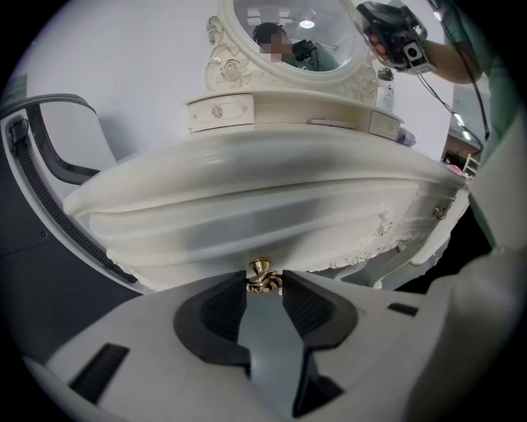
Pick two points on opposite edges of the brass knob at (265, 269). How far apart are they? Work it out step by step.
True size ≈ 2.6 cm
Opposite edges: (264, 292), (266, 258)
Size in the image = √((266 − 264)² + (292 − 258)²) = 34 px
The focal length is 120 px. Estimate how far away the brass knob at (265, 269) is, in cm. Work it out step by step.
Distance = focal length × true size / size in the image = 120 × 2.6 / 34 = 9.2 cm
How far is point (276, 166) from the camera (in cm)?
6.5
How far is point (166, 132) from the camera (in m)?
0.364
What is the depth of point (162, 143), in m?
0.382
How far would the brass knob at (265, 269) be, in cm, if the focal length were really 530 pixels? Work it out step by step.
Distance = focal length × true size / size in the image = 530 × 2.6 / 34 = 40.5 cm
